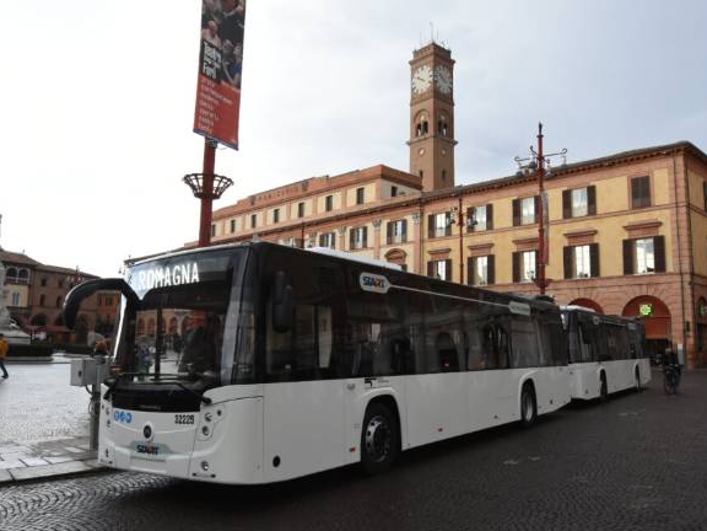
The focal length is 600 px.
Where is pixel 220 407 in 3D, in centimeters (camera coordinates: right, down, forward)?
(-129, 137, 580)

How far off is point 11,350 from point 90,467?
28.4 meters

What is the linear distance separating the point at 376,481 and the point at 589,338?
37.2ft

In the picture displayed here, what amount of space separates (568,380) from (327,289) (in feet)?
30.5

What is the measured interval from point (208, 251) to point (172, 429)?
187 centimetres

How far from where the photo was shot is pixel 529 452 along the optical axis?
9.04 m

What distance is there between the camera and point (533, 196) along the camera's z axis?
134ft

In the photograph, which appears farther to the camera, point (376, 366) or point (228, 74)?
point (228, 74)

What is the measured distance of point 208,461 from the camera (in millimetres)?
5818

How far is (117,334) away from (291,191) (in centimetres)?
5569

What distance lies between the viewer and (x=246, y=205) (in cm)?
6664

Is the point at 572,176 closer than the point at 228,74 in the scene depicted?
No

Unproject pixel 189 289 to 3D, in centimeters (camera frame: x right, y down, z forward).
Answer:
(-177, 26, 649)

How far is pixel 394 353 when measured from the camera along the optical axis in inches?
313

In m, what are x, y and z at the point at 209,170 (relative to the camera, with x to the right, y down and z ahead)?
(-2.87, -1.89, 11.96)

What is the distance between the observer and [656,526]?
535cm

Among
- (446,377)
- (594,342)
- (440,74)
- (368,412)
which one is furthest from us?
(440,74)

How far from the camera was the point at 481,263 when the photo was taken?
4338 centimetres

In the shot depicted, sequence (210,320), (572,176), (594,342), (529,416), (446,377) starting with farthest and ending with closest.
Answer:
(572,176), (594,342), (529,416), (446,377), (210,320)

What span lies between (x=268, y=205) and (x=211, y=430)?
59303 millimetres

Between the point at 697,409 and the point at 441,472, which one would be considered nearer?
the point at 441,472

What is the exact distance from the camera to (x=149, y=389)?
6167 millimetres

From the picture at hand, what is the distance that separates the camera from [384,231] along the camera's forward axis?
50.4 m
